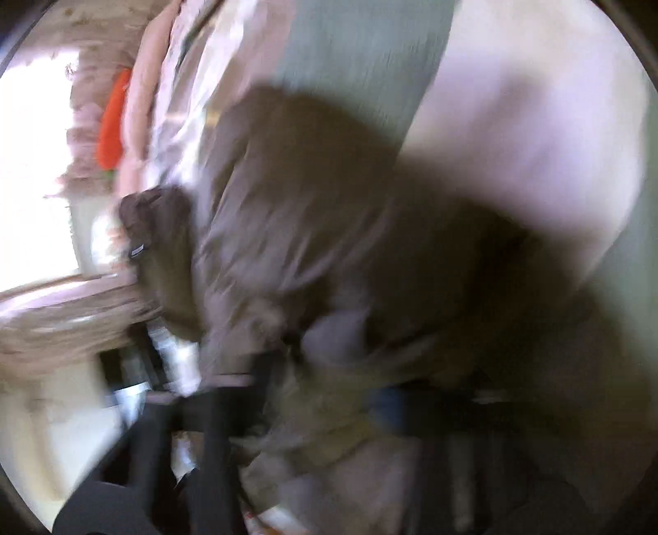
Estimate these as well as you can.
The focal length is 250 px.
Operator: For point (117, 325) and the striped bedspread located at (514, 103), whose distance to the camera is larger?
Robot: point (117, 325)
Operator: Check if point (302, 66) is closer to camera than point (154, 212).
Robot: yep
Operator: what is distance of point (293, 80) to the camera
Give it in cm.
Robot: 18.1
Operator: Which has the larger depth value, point (154, 154) or point (114, 268)?
Robot: point (114, 268)
Operator: How far into the scene is point (173, 302), counting from the camera? Give it in cm.
Robot: 35.0
Operator: How far off is point (117, 325) from point (173, 302)? Give it in cm.
Robot: 161.0
